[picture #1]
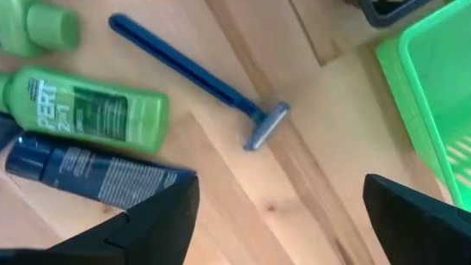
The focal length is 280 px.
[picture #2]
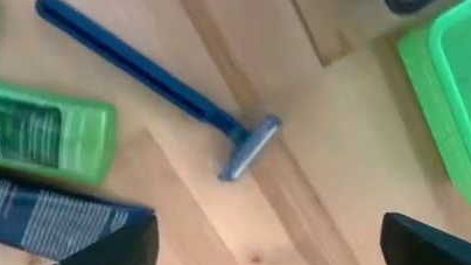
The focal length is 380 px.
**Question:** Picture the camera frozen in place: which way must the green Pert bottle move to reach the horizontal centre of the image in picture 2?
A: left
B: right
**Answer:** B

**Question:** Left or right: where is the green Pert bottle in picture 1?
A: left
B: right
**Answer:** A

